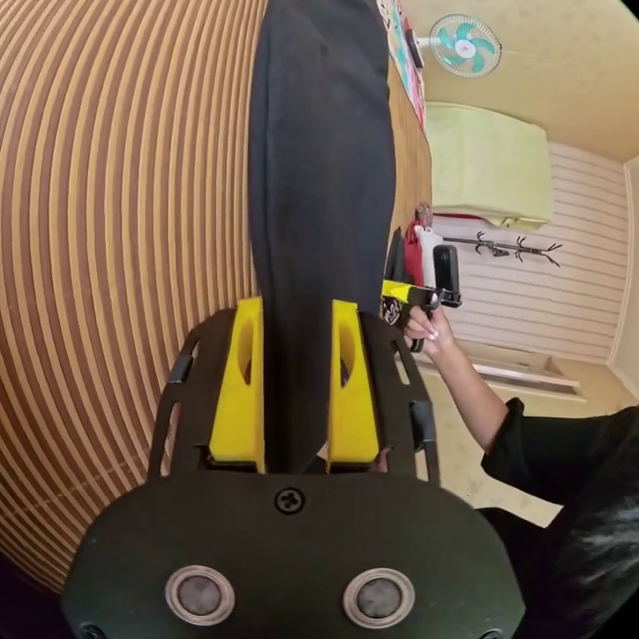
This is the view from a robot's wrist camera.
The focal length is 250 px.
Query: depth from camera for pixel [483, 152]
Give it in metres. Roughly is fine.
Result: 1.6 m
Query: depth from camera for pixel [463, 338]
Give it in metres. Roughly is fine.
Result: 2.5 m
Query: depth from camera for pixel [455, 188]
Give it in metres. Roughly is fine.
Result: 1.8 m
Query: depth from camera for pixel [439, 107]
Give it in metres. Roughly is fine.
Result: 1.6 m
